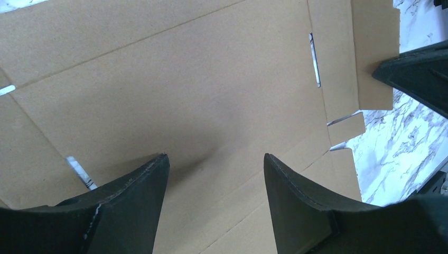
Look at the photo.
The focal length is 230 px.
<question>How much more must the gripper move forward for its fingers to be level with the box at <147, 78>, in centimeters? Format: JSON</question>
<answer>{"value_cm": 3.0}</answer>
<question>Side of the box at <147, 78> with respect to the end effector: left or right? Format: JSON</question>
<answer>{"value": "left"}</answer>
